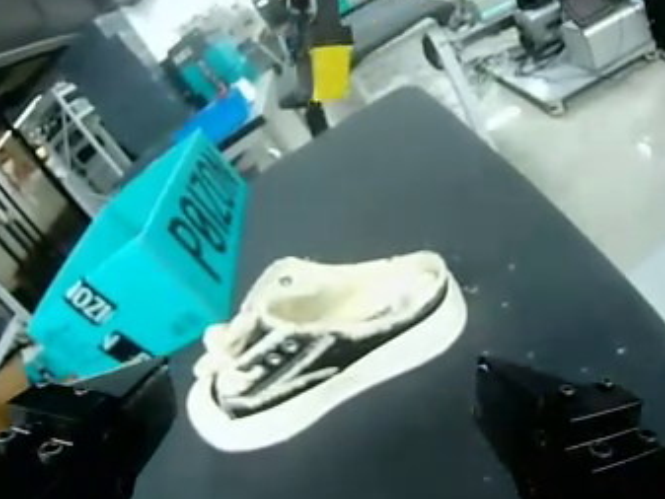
Query: Next: the surface at 581,277 or the surface at 472,24, which is closer to the camera?
a. the surface at 472,24 b. the surface at 581,277
Result: b
Query: Which lies at a shorter distance from the camera: the surface at 537,296 or the surface at 85,139?
a. the surface at 537,296 b. the surface at 85,139
Result: a
Query: Not the pixel distance, the real one: how far is the surface at 628,269 from the surface at 496,200?
a. 53 centimetres b. 88 centimetres
Result: b
Query: What distance separates the surface at 496,200 from the camera?
a. 40 centimetres b. 108 centimetres c. 24 centimetres d. 66 centimetres
Result: a
Query: Work out which of the surface at 216,241 and the surface at 628,269 is closer to the camera.
a. the surface at 216,241 b. the surface at 628,269
Result: a
